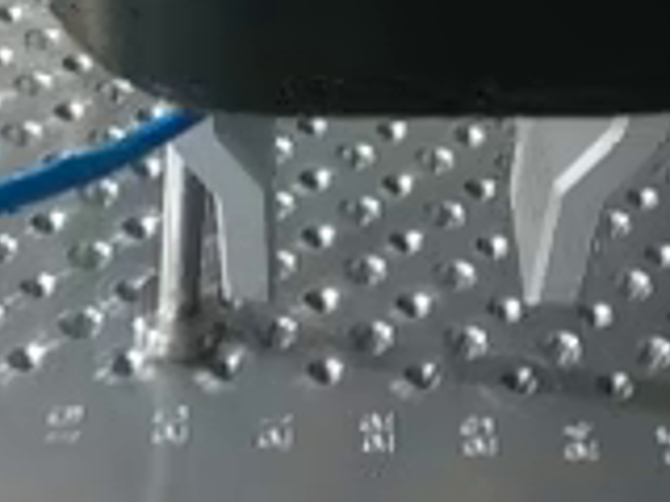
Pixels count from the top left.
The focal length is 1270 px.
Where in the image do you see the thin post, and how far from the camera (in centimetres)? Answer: (177,274), 24.6 centimetres
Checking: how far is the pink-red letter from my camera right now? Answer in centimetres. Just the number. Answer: Pink-red letter not found.
